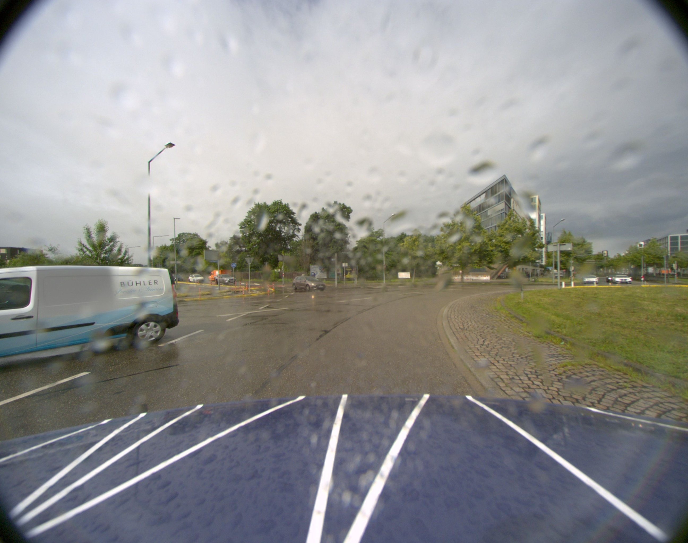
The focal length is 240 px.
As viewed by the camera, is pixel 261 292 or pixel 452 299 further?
pixel 261 292

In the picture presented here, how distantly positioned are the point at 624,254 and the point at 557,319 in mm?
88614

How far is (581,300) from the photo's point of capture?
10678 millimetres

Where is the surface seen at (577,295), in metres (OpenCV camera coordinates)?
(11.89, 1.09, 12.39)

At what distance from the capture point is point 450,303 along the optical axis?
12303 mm

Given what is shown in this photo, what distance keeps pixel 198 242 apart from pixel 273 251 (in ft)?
89.9

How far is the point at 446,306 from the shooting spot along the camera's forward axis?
37.0ft

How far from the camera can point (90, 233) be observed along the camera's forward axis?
65.9ft

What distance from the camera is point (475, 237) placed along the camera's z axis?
3791 cm

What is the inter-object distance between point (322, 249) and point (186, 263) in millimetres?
43991

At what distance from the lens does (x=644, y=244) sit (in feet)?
159

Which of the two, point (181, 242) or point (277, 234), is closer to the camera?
point (277, 234)

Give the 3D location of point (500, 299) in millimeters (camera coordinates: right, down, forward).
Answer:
(8291, 1332, 12904)

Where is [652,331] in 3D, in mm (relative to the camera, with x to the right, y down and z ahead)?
(7019, 1298, 5514)

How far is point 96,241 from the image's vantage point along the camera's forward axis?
2026cm

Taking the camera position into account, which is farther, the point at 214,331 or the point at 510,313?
the point at 510,313

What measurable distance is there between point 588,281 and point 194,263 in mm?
90777

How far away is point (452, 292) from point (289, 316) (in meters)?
14.2

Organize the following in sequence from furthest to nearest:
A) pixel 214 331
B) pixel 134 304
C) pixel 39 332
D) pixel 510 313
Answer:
pixel 510 313
pixel 214 331
pixel 134 304
pixel 39 332

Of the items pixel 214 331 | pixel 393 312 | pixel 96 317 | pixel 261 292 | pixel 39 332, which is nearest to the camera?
pixel 39 332

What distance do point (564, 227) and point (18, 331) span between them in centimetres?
8900

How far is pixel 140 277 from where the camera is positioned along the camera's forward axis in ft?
18.2

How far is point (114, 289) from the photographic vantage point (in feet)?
16.9
